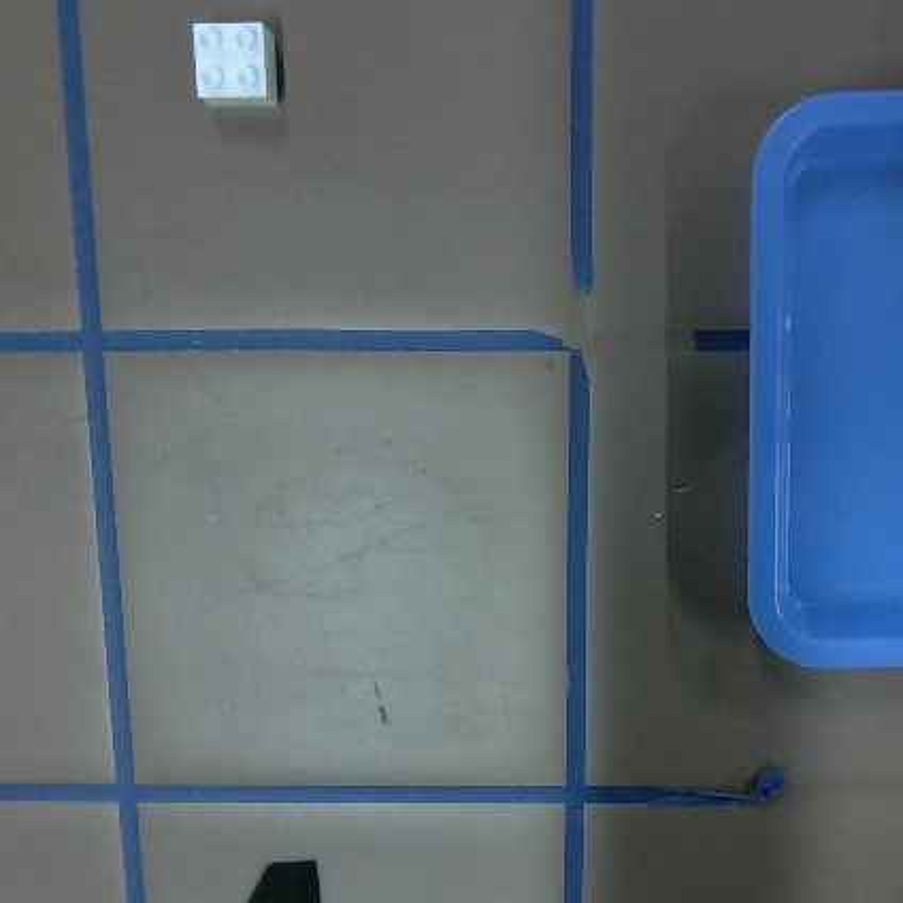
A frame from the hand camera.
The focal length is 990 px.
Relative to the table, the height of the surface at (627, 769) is 0.000 m.
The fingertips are 0.348 m off the table.
